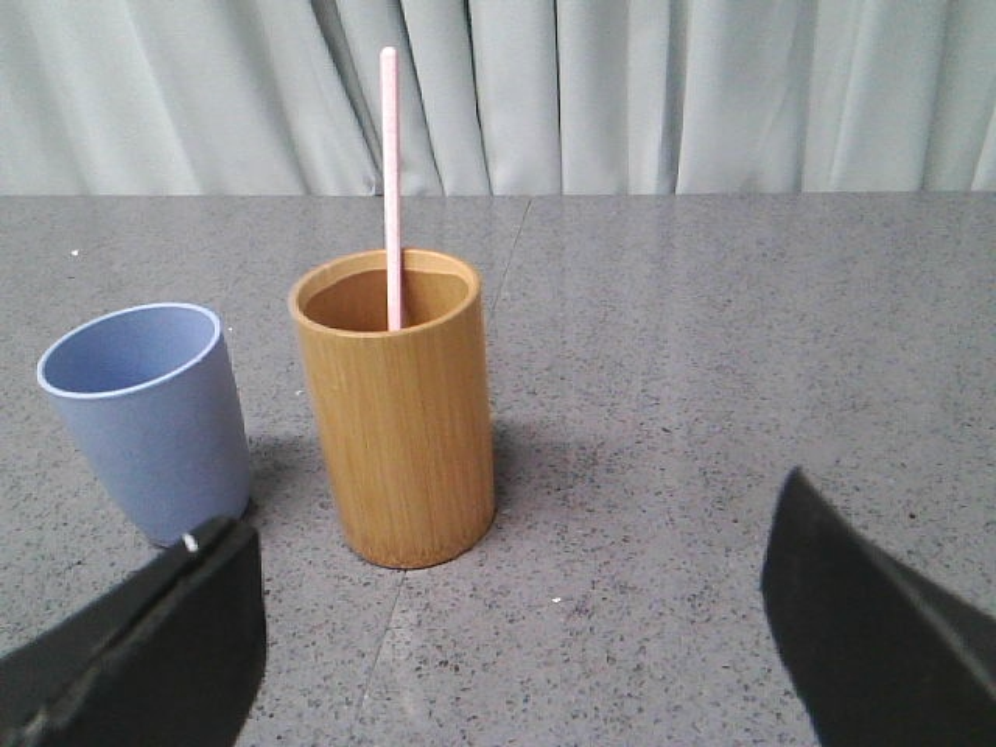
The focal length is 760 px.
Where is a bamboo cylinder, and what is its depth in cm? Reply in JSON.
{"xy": [399, 397], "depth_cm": 30.6}
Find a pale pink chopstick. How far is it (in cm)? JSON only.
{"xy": [389, 55], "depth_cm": 33.3}
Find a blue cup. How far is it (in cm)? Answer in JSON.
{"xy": [171, 405], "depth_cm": 33.3}
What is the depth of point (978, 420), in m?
0.424
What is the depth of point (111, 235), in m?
0.729
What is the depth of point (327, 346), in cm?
29.9
